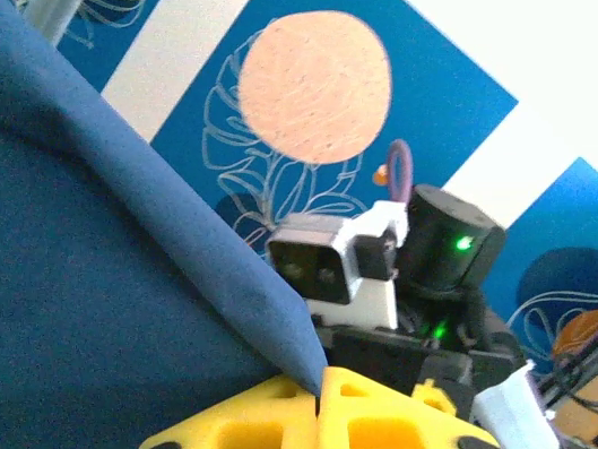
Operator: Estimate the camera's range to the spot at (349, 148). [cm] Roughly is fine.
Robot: 71 cm
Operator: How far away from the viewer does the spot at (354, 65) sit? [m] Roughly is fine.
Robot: 0.68 m
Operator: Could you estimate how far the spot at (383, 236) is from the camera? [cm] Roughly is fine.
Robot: 21 cm
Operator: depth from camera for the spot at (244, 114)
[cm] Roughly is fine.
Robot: 72 cm
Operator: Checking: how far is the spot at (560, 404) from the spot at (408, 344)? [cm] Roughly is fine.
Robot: 64 cm
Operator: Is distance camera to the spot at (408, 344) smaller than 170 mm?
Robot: no
